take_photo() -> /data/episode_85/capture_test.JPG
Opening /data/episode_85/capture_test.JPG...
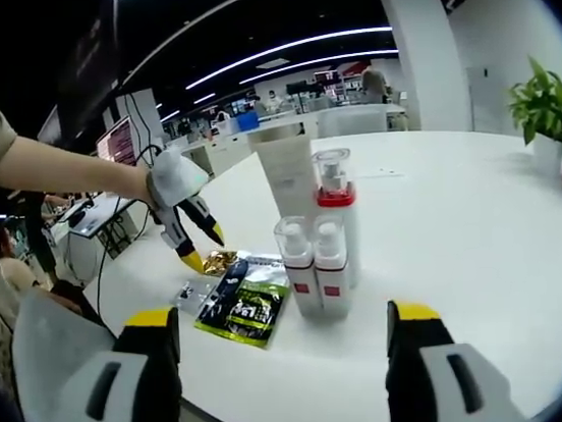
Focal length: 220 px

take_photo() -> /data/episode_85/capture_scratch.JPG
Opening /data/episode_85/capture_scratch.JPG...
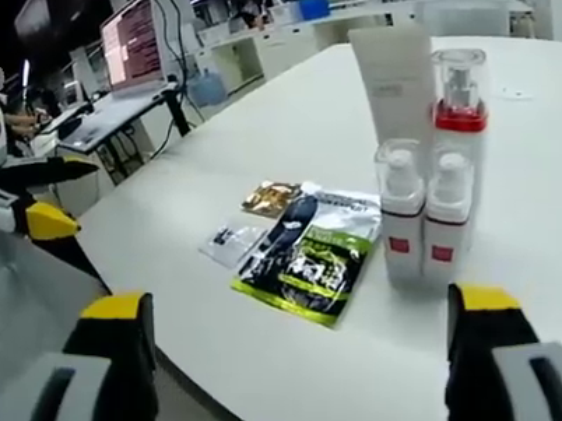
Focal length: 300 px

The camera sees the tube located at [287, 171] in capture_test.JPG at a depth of 218 millimeters.
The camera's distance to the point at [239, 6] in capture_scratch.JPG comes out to 4415 millimeters.
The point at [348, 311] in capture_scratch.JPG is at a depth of 225 millimeters.
